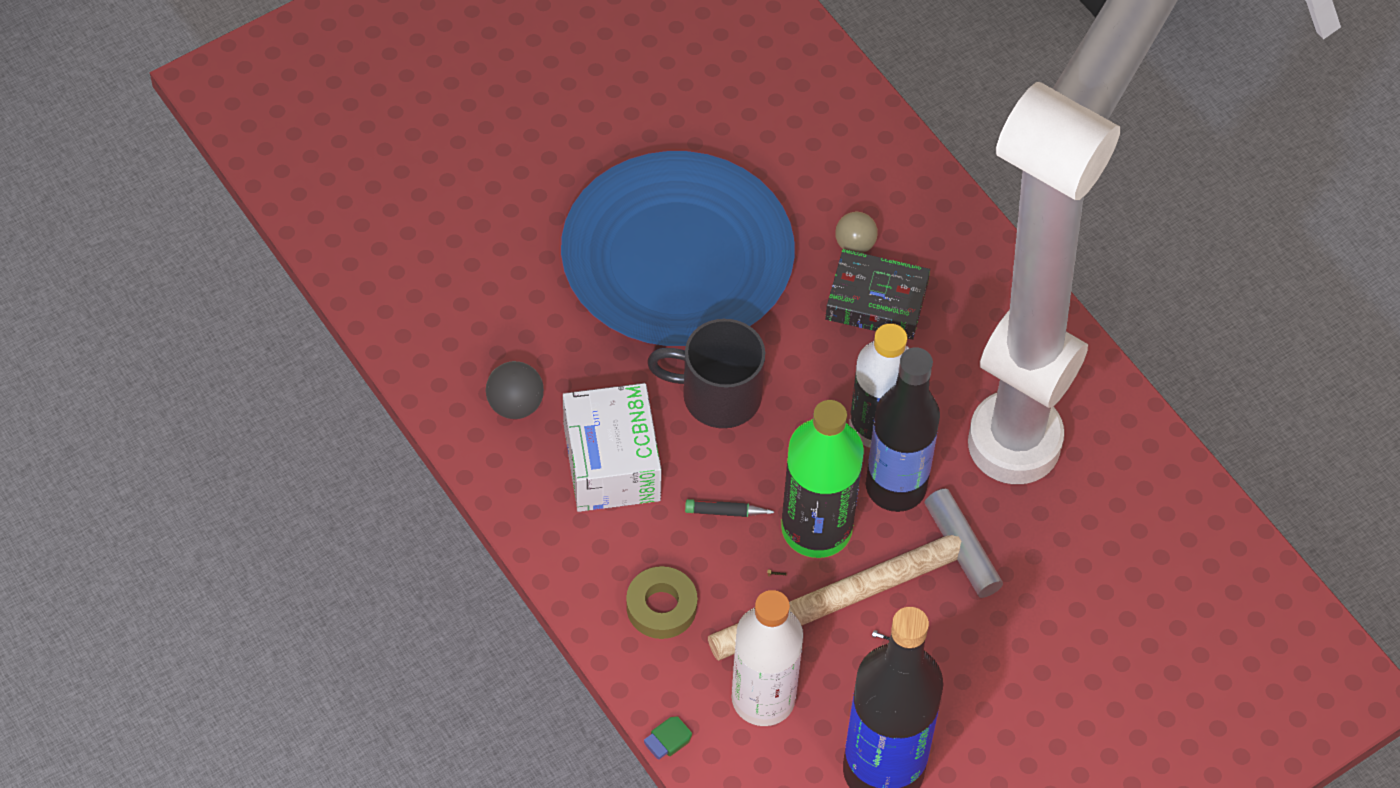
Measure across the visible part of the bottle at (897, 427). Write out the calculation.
True span ≈ 5.8 cm
Opposite edges: (874, 424), (936, 434)
Span in pixels = √((936 − 874)² + (434 − 424)²) = 63 px
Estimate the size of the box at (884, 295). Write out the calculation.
True span ≈ 9.1 cm
Opposite edges: (833, 284), (922, 304)
Span in pixels = √((922 − 833)² + (304 − 284)²) = 91 px
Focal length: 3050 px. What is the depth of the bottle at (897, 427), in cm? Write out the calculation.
Distance from the camera = focal length × true span / span in pixels = 3050 × 5.8 / 63 = 280.8 cm
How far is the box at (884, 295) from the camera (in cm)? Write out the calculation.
Distance from the camera = focal length × true span / span in pixels = 3050 × 9.1 / 91 = 305.0 cm
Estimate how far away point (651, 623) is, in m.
2.87
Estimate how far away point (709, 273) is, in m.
3.08
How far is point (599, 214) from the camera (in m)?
3.11
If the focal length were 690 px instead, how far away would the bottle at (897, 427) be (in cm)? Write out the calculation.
Distance from the camera = focal length × true span / span in pixels = 690 × 5.8 / 63 = 63.5 cm
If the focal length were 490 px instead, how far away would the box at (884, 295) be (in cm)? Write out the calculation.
Distance from the camera = focal length × true span / span in pixels = 490 × 9.1 / 91 = 49.0 cm
